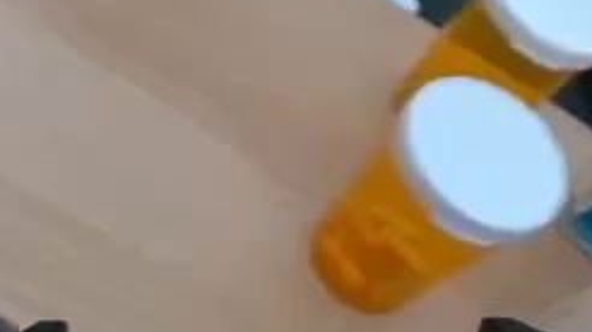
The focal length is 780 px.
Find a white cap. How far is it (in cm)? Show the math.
Location: (477, 150)
Endpoints: (421, 87), (538, 228)
Span in the image = √((538 − 421)² + (228 − 87)²) = 183 px
Actual span ≈ 4.5 cm
Depth = focal length × actual span / span in the image = 780 × 4.5 / 183 = 19.2 cm
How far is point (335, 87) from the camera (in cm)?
28.0
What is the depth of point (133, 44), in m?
0.26
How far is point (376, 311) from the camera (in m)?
0.24
